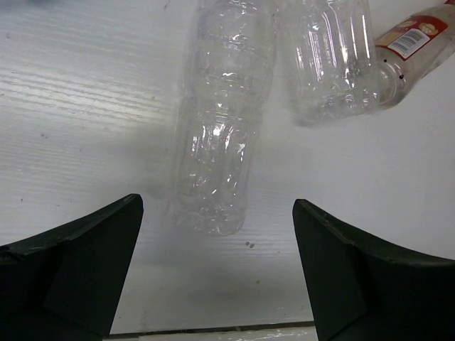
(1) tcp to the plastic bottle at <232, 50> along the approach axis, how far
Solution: 0.142 metres.
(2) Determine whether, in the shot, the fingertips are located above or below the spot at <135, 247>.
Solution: Above.
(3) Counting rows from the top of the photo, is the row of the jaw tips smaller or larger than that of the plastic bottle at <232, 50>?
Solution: Larger.
